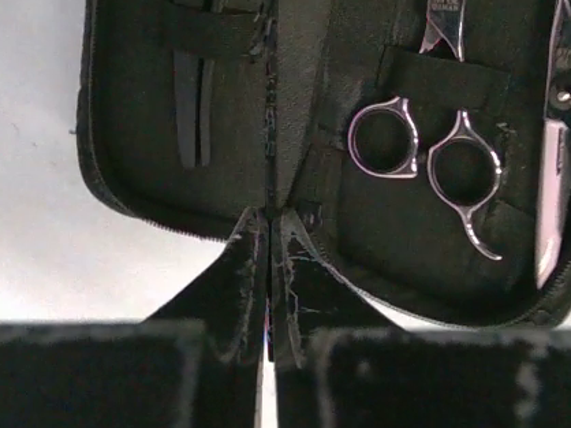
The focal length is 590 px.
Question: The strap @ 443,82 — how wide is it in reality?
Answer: ~1.5 cm.

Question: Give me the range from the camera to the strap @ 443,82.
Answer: ~19.3 cm.

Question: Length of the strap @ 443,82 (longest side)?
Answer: ~4.1 cm.

